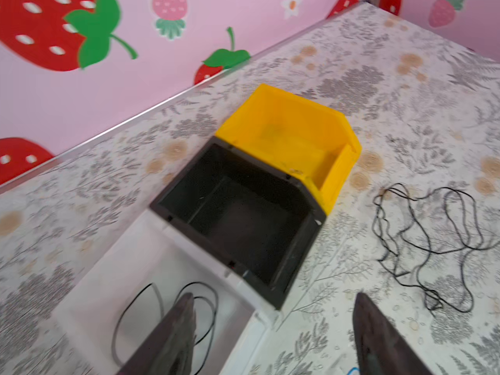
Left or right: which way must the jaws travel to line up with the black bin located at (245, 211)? left
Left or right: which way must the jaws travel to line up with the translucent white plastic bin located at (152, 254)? left
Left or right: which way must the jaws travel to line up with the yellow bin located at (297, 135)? right
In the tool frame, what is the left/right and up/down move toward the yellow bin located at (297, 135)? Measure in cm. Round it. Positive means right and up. (4, -8)
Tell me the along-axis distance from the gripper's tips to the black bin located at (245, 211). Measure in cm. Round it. 24
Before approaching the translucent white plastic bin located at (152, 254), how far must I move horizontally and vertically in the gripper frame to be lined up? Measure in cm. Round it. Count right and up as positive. (-15, -16)
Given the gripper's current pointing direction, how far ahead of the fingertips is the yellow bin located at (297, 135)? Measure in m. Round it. 0.35
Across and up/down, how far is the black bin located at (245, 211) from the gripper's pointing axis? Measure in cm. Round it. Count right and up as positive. (-4, -15)
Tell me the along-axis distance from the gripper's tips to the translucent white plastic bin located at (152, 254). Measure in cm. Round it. 18
